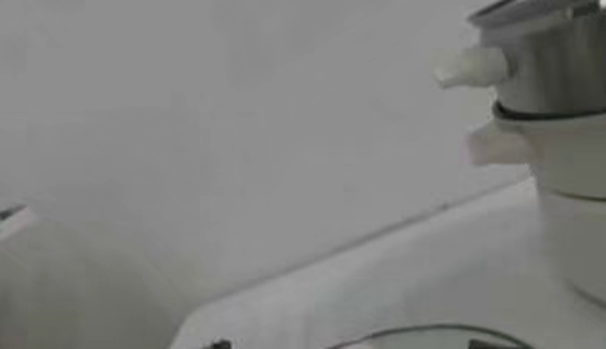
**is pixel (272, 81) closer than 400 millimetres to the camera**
No.

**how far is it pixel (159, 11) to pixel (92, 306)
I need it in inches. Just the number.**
16.0

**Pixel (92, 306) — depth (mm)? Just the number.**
819

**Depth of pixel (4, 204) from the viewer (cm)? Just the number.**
79.3

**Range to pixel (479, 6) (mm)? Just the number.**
707

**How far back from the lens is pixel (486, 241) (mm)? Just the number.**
612

